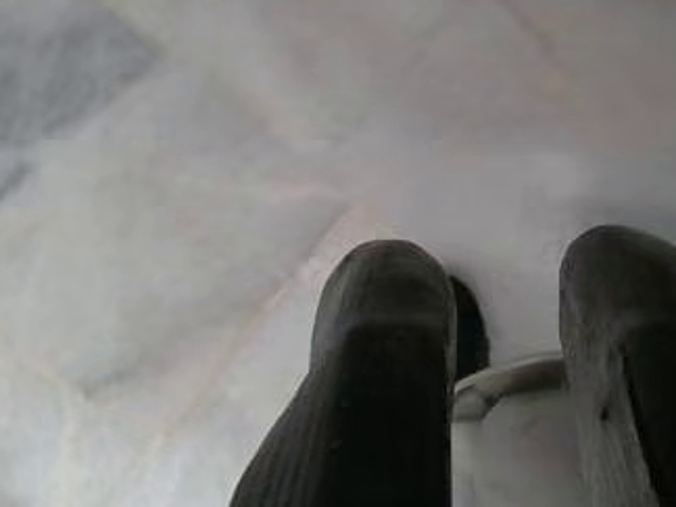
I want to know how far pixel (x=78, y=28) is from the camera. Depth: 66.3 cm.
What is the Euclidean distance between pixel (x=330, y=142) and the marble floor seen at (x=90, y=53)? About 19.3 cm apart.
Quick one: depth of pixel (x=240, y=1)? The depth is 64.8 cm.
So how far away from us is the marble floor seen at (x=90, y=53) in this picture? Roughly 66.3 cm.
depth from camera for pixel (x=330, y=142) Its depth is about 64.7 cm.
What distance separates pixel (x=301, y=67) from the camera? Pixel (x=301, y=67) sits about 64.6 cm away.
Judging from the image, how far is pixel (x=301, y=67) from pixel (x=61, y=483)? About 36.8 cm apart.
